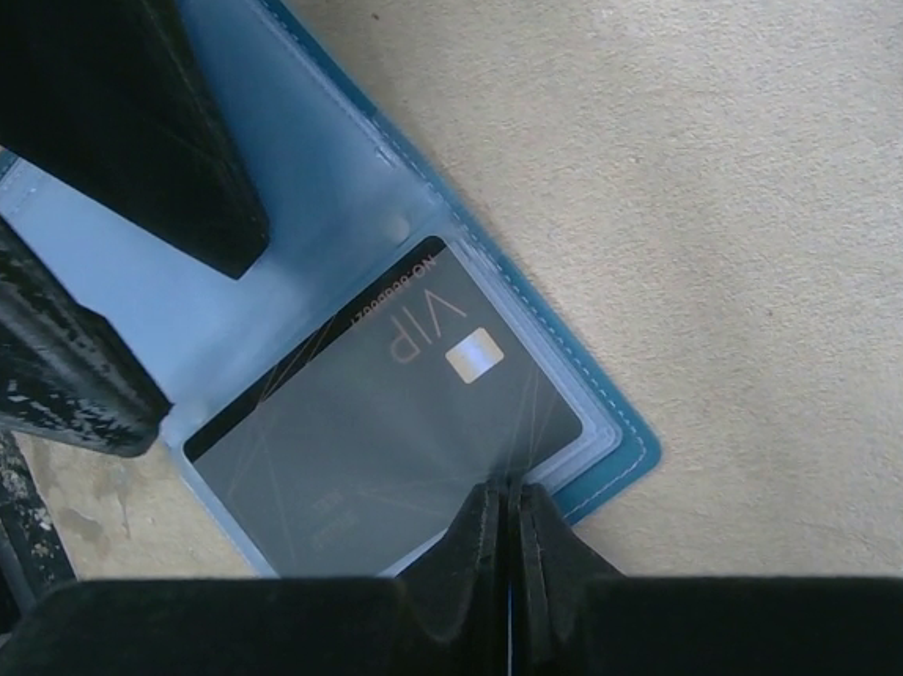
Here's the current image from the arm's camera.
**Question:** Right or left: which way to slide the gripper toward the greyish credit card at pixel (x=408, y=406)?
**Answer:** left

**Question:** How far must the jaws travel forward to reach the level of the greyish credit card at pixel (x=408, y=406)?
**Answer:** about 22 mm

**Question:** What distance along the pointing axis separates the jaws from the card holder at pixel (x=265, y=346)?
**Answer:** about 36 mm

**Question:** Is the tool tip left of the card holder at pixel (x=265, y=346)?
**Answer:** no

